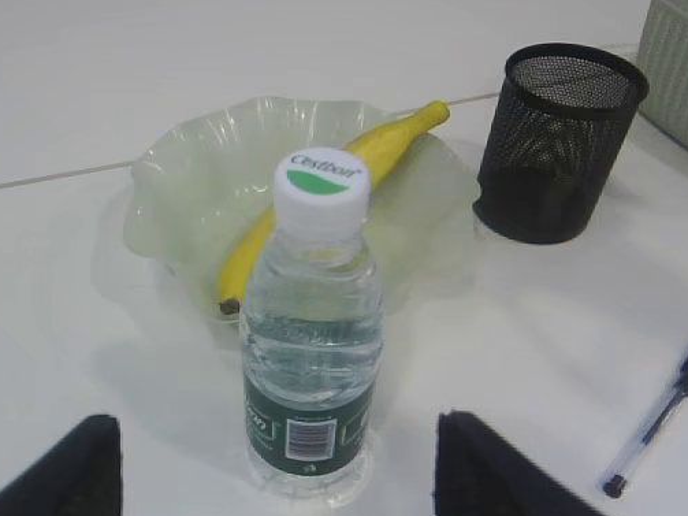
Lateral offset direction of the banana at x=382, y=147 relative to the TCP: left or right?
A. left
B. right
B
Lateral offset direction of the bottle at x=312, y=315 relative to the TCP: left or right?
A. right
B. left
A
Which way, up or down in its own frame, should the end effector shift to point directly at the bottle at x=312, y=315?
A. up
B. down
B
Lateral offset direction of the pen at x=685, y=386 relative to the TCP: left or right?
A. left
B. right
B
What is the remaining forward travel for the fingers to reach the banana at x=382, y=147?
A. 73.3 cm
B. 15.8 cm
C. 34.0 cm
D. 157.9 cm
C
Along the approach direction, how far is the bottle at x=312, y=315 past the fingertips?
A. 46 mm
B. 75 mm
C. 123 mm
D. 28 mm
C
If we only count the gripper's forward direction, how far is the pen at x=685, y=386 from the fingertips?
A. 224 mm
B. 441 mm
A
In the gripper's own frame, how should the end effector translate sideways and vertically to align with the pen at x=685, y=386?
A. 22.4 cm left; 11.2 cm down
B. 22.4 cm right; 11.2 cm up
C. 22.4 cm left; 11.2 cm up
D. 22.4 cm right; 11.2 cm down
D
